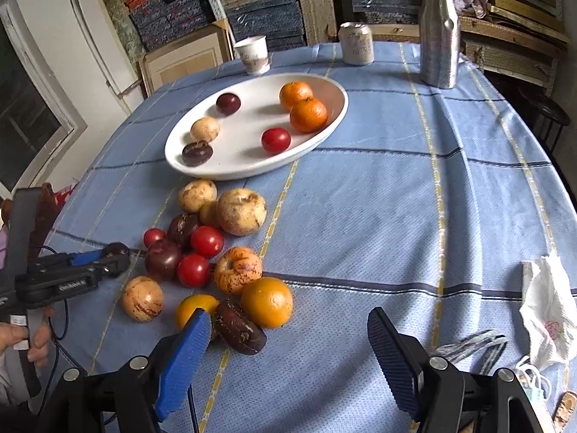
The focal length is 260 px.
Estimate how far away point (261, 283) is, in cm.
17.7
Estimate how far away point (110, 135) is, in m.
1.15
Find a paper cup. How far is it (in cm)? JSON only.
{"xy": [252, 50], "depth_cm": 43.1}
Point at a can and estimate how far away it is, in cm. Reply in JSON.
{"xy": [354, 35], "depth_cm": 35.7}
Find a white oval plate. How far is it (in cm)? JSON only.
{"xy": [238, 156], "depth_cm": 30.2}
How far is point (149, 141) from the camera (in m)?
0.42
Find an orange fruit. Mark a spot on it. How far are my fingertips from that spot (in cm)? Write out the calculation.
Where the fingertips would meet: at (292, 315), depth ≈ 12.9 cm
Orange fruit: at (266, 299), depth ≈ 17.0 cm
Forward = object depth − fingertip depth = 17.0 − 12.9 = 4.1 cm
Right of the fingertips ≈ -1.7 cm
Down from the fingertips ≈ 0.1 cm
Straight-line distance = √(forward² + right² + down²) = √(4.1² + (-1.7)² + 0.1²) = 4.4 cm
